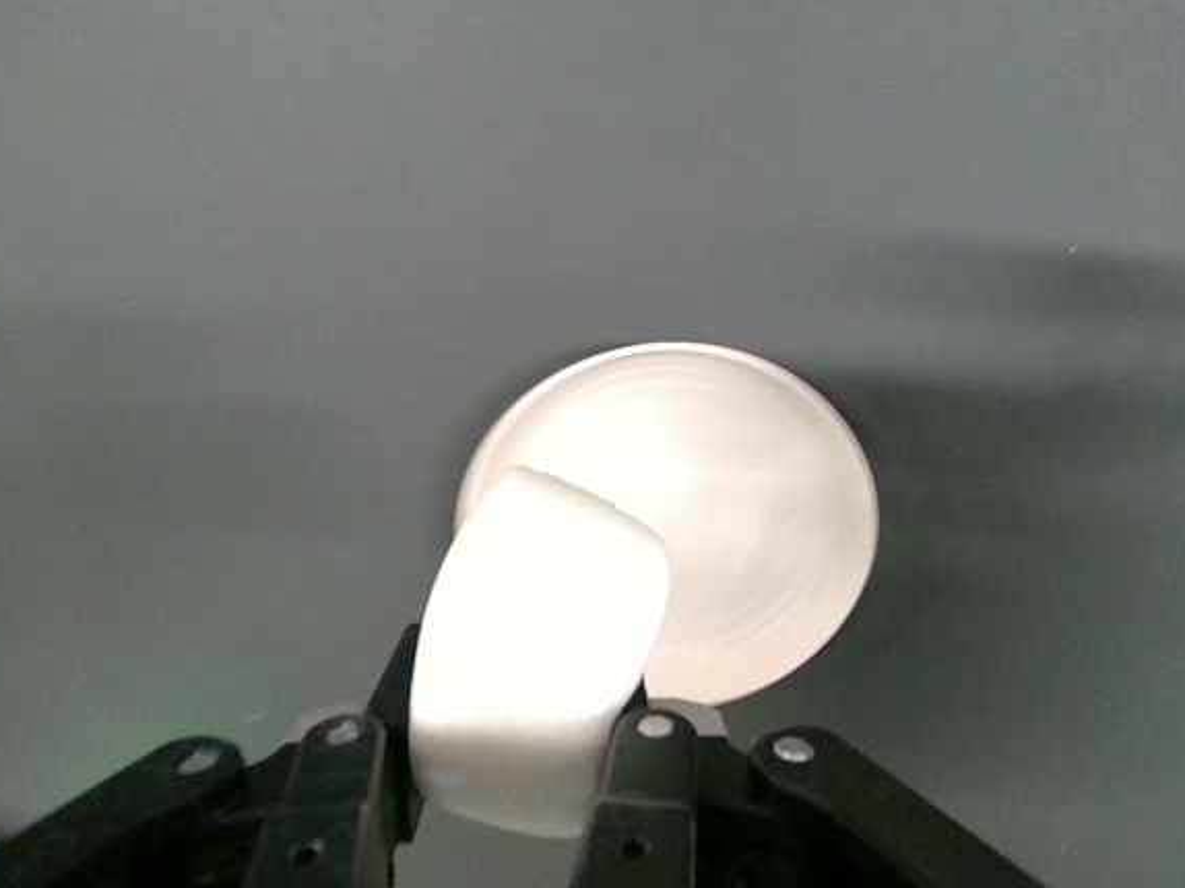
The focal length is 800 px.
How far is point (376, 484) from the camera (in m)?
0.408
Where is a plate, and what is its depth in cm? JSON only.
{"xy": [740, 519], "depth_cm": 39.6}
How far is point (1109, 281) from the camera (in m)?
0.355
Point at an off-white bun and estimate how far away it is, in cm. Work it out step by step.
Position in the image: (535, 649)
Opposite edges: (466, 819), (589, 494)
Apparent size = √((589 - 466)² + (819 - 494)²) = 347 px
Physical size ≈ 5.6 cm
Depth = focal length · physical size / apparent size = 800 · 5.6 / 347 = 12.9 cm
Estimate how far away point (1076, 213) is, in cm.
34.6
